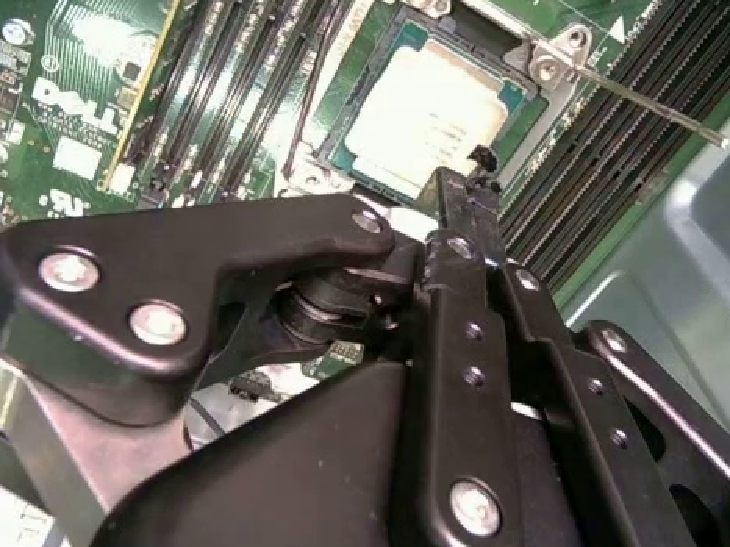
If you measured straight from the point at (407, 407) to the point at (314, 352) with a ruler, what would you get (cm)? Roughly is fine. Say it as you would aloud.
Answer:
three centimetres
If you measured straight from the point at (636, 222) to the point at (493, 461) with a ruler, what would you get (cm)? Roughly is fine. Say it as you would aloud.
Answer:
eighteen centimetres
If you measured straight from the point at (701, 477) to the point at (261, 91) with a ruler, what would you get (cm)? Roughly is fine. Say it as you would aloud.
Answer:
sixteen centimetres
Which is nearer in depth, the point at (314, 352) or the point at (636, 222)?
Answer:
the point at (314, 352)
